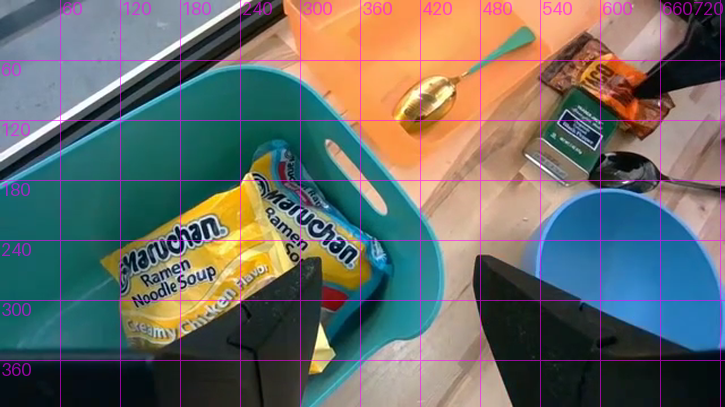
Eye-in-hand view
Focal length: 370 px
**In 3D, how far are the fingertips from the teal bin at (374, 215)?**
approx. 13.4 centimeters

